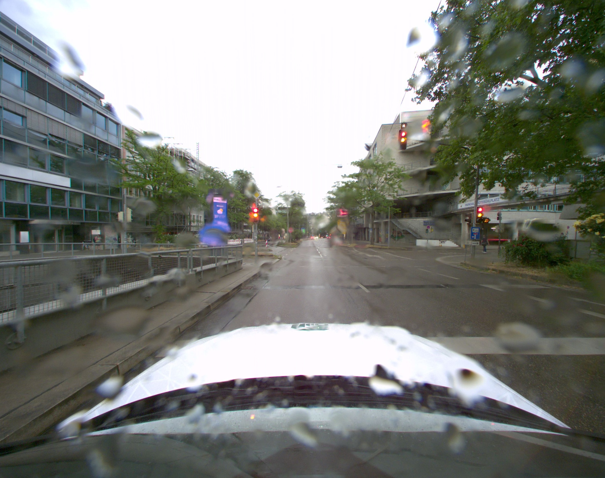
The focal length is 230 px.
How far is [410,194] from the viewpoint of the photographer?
130ft

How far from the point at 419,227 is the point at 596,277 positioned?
35130mm

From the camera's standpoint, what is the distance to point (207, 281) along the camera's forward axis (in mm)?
7056

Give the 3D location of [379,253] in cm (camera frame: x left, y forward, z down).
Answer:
(-765, 2391, 162)

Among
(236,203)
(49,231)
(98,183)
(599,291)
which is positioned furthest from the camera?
(236,203)

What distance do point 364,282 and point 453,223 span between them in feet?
118

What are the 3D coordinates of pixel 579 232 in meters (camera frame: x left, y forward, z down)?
(-9.02, 7.49, -0.16)

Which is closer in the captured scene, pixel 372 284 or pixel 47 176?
pixel 372 284

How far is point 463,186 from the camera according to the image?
1477 centimetres

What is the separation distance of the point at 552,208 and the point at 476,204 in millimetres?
18363

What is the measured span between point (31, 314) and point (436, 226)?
43856mm

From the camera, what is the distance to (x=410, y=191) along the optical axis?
41571mm

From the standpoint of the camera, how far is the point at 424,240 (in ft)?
121

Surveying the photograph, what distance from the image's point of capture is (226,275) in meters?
8.33

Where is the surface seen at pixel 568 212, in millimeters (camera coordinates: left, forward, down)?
(-22982, 19860, -2139)

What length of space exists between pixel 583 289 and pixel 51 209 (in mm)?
34608

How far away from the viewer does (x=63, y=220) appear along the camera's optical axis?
21621mm

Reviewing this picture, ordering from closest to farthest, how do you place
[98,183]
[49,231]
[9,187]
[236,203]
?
[9,187] < [49,231] < [98,183] < [236,203]

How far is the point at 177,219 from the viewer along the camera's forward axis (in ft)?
137

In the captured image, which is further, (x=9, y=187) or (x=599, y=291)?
(x=9, y=187)

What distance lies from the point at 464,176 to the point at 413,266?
6.46m

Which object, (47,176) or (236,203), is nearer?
(47,176)

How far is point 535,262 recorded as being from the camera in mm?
9781
